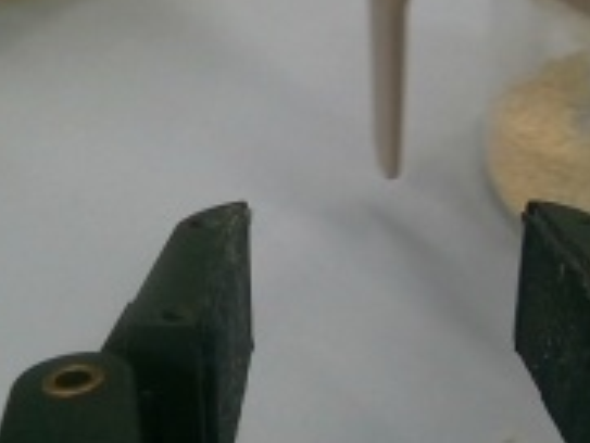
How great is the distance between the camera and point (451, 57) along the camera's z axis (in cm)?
23.7

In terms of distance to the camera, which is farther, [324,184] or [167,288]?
[324,184]

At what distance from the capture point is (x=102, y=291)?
207 millimetres

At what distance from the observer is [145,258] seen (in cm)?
21.1

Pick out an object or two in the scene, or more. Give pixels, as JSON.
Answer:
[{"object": "little tan powder", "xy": [549, 144]}]

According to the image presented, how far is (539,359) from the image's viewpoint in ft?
0.320

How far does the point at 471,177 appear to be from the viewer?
0.207m

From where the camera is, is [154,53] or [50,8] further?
[50,8]

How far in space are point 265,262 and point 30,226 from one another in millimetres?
80

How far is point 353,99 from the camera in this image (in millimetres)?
234

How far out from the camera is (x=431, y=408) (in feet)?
0.554

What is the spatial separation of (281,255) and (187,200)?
3.8cm

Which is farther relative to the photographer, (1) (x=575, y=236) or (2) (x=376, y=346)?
(2) (x=376, y=346)

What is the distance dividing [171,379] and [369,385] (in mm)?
108

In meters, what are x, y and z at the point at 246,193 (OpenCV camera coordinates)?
(-0.015, -0.008, 0.219)

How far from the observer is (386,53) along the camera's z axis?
0.149 metres

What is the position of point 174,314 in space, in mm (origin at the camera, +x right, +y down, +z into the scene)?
(-13, 10, 77)

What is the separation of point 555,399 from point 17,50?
0.254 metres
